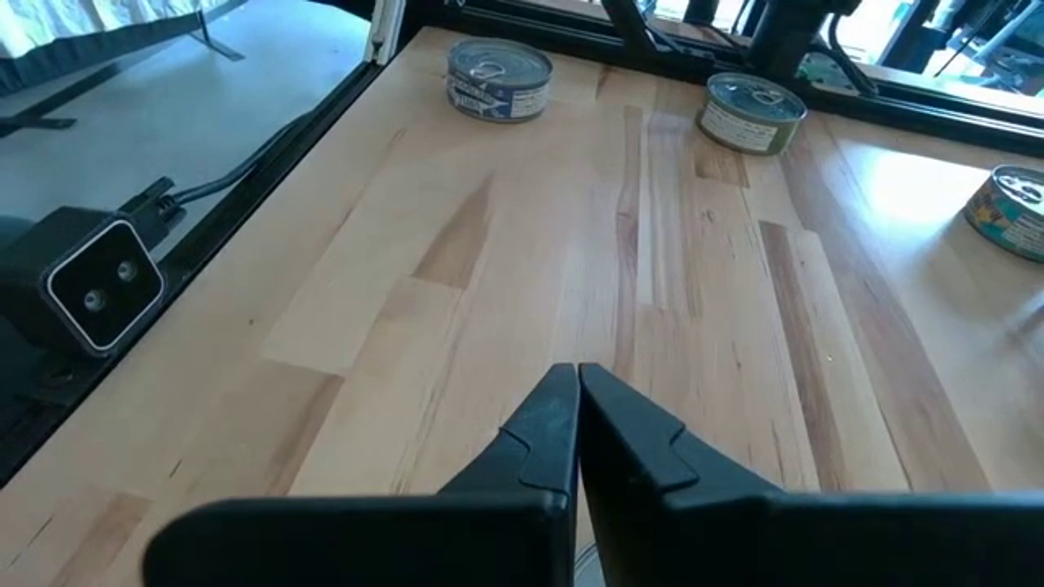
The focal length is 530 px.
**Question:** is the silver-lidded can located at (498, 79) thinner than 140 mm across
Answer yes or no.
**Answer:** Yes.

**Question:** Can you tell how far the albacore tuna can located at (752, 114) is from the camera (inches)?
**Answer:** Maybe 17.0 in.

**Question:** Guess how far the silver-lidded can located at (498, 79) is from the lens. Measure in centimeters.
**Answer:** I'd say 40.2 cm.

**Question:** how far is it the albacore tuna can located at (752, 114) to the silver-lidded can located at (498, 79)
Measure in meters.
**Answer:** That's roughly 0.209 m.

